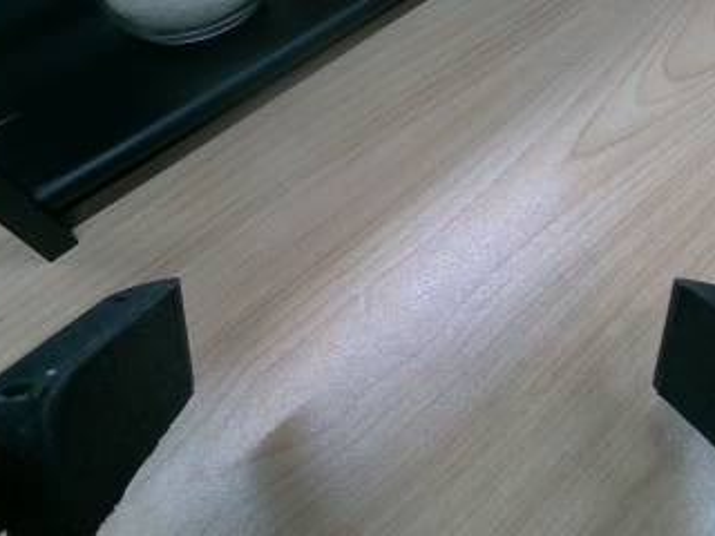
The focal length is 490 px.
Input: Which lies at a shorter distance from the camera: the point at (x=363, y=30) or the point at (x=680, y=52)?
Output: point at (x=680, y=52)
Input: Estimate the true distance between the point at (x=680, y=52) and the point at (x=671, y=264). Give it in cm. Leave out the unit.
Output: 8.5
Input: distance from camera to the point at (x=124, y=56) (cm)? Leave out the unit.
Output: 18.5
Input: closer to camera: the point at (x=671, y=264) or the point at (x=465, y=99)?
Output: point at (x=671, y=264)
